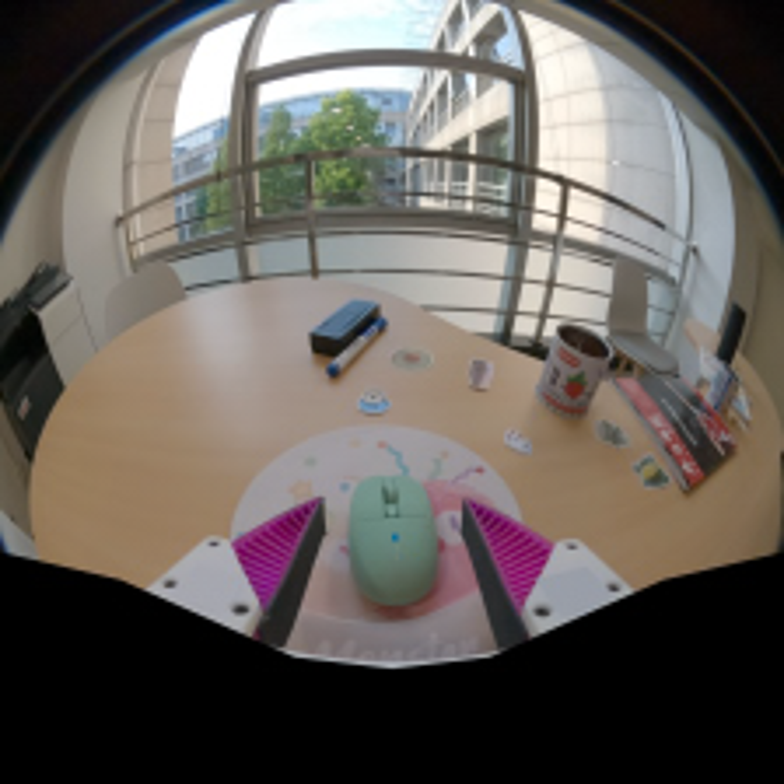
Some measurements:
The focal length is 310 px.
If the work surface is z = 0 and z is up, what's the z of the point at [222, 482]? 0.000 meters
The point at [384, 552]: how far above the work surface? 0.042 meters
